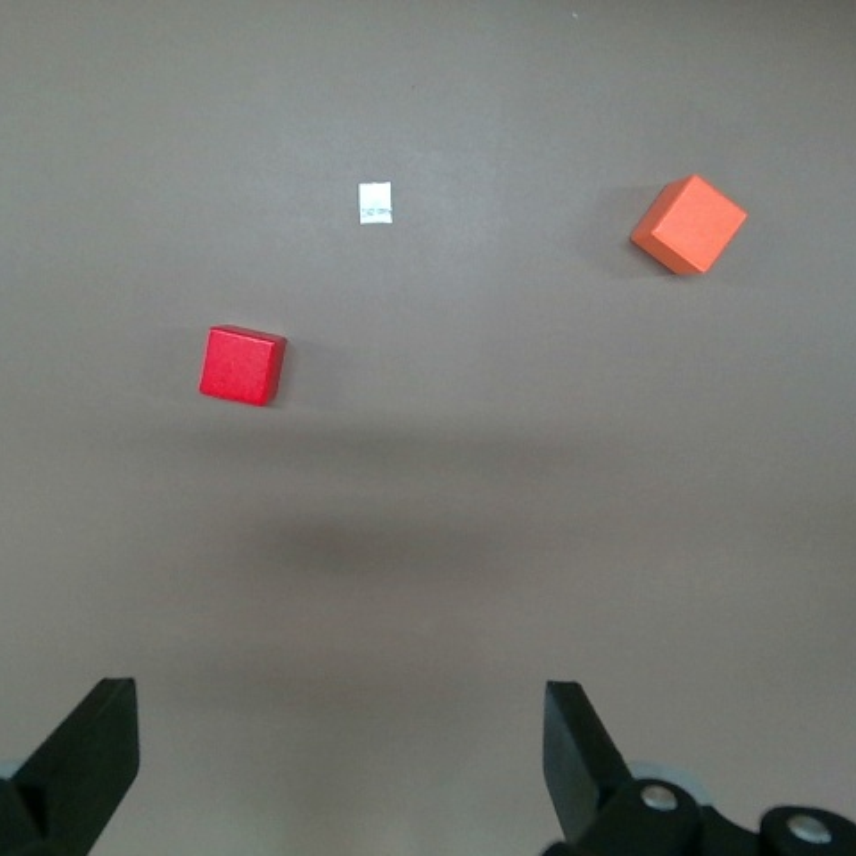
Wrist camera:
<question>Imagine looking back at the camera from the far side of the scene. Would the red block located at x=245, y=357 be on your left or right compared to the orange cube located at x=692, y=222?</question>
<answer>Right.</answer>
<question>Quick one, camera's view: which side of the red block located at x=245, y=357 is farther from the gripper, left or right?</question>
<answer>Left.</answer>
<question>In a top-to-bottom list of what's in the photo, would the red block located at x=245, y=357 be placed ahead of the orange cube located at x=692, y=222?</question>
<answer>No.</answer>
